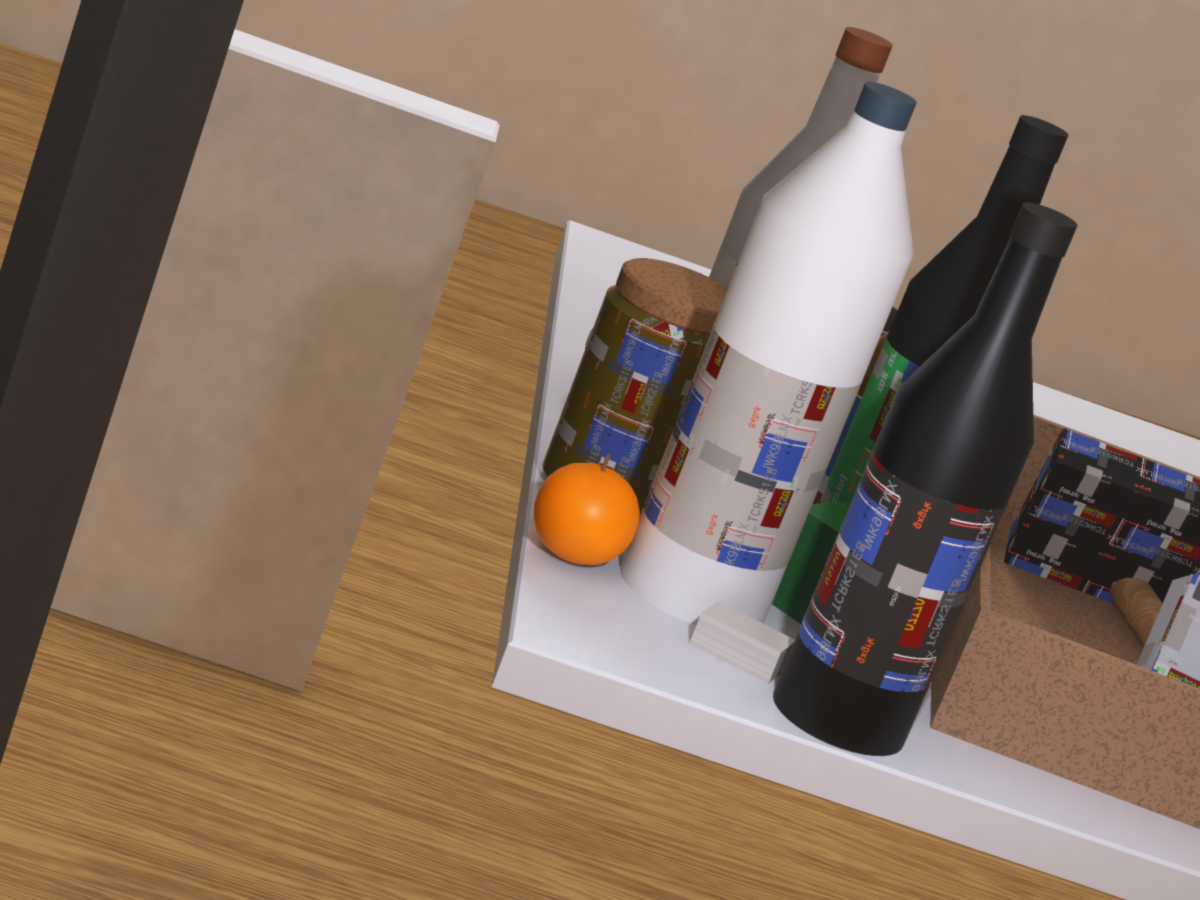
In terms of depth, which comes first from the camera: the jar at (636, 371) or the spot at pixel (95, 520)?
the jar at (636, 371)

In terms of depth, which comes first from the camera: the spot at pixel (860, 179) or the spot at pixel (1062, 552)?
the spot at pixel (860, 179)

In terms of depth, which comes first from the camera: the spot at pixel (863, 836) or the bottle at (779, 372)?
the bottle at (779, 372)

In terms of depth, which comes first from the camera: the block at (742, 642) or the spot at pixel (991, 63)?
the block at (742, 642)

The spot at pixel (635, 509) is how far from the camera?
roughly 1.76 metres

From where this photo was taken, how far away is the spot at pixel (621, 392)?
roughly 1.82 metres

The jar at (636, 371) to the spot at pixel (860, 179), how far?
roughly 0.21 metres

